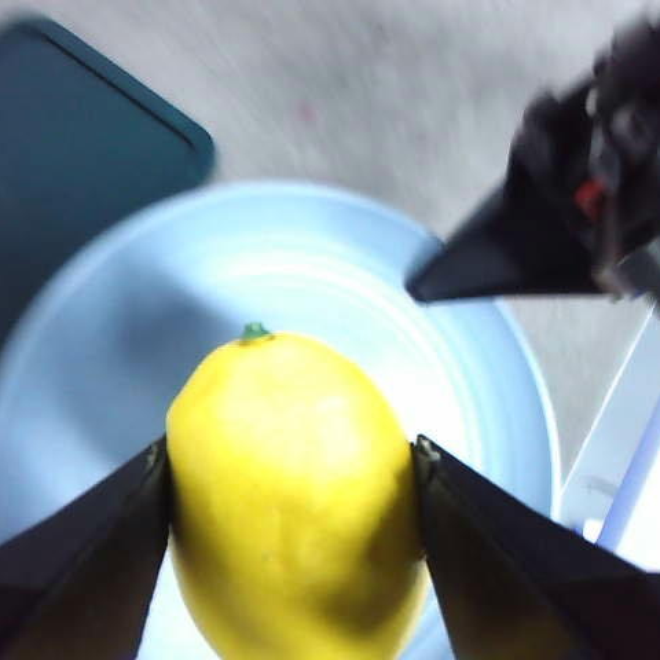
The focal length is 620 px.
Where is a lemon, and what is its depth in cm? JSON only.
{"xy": [300, 563], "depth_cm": 10.8}
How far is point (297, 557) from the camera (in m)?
0.11
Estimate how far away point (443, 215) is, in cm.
39.8
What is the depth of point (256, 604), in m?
0.11
